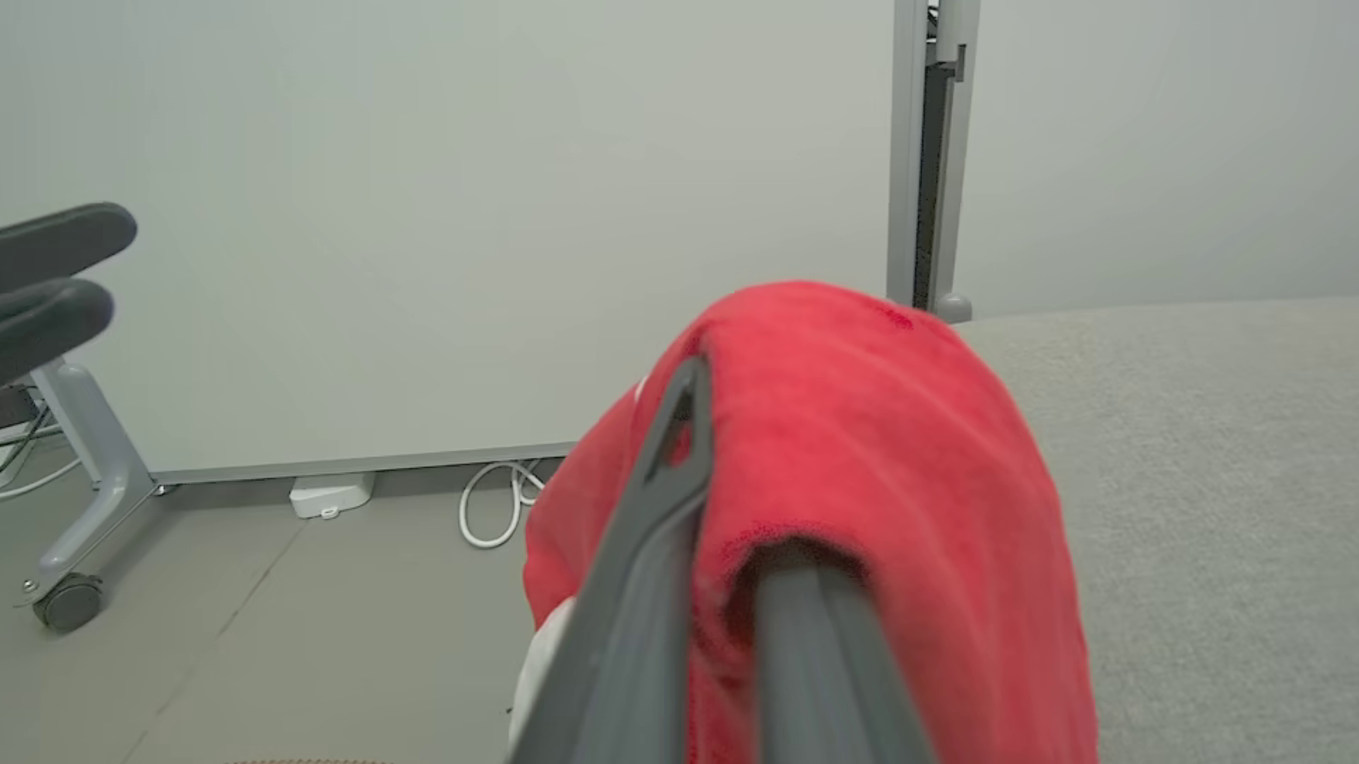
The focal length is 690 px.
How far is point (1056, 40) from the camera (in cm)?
63.7
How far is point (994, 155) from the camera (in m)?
0.694
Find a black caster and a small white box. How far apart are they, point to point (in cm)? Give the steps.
Black caster: pixel (66, 608), depth ≈ 74.5 cm
Small white box: pixel (323, 495), depth ≈ 89.2 cm
Gap across the image ≈ 24.1 cm
Depth gap = 89.2 − 74.5 = 14.7 cm
Total distance = √(gap across the image² + depth gap²) = √(24.1² + 14.7²) = 28.2 cm
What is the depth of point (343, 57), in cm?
63.8
